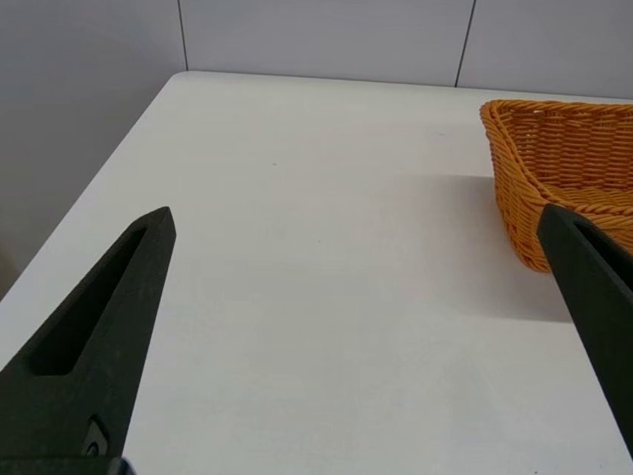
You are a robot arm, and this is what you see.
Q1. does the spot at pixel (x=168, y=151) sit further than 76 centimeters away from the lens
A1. No

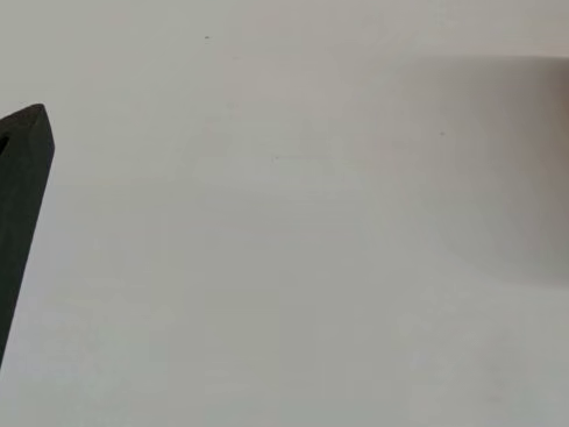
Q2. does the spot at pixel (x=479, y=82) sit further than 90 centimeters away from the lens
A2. No

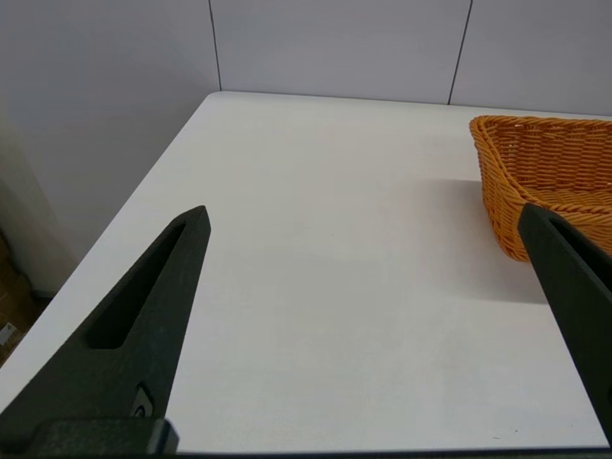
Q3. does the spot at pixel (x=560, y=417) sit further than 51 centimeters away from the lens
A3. No

